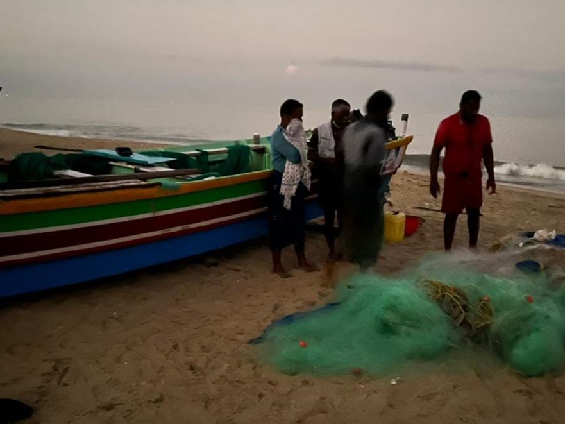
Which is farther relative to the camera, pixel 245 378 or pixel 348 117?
pixel 348 117

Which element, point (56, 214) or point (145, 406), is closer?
point (145, 406)

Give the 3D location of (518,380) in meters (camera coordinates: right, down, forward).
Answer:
(1.53, 1.09, 3.09)

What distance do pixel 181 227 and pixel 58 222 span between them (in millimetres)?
1158

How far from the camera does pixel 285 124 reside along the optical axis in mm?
4702

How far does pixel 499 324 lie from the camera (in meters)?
3.22

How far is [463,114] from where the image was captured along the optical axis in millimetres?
4777

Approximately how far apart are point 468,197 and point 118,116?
44.2m

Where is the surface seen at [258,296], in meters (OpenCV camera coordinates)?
(-0.23, 0.79, 4.58)

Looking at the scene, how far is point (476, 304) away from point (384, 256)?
231 cm

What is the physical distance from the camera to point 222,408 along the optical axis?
292cm

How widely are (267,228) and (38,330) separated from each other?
2.69m

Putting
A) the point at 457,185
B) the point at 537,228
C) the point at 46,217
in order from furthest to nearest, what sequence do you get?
1. the point at 537,228
2. the point at 457,185
3. the point at 46,217

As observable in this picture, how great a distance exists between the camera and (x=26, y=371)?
327cm

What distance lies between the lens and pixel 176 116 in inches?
1945

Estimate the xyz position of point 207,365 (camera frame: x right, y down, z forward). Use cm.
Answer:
(-52, 106, 340)

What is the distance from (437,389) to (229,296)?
2.16 metres

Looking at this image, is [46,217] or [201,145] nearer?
[46,217]

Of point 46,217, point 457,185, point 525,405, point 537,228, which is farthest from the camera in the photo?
point 537,228

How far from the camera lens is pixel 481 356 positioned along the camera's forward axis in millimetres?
3308

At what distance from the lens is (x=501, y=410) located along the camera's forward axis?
2.81 m

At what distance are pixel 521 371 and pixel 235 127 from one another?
116 ft

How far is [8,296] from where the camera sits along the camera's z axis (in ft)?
13.2
